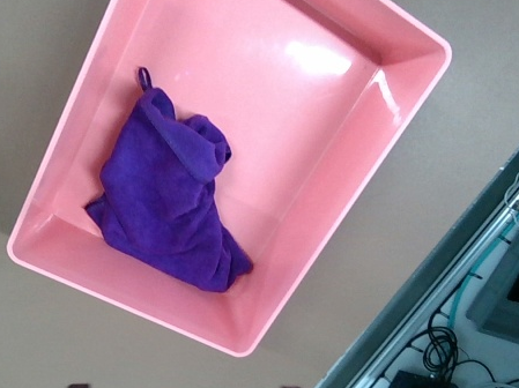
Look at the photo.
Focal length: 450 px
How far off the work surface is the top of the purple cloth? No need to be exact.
roughly 0.07 meters
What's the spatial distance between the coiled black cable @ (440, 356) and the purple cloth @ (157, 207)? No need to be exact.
roughly 1.32 meters
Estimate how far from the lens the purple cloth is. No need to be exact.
roughly 0.45 meters
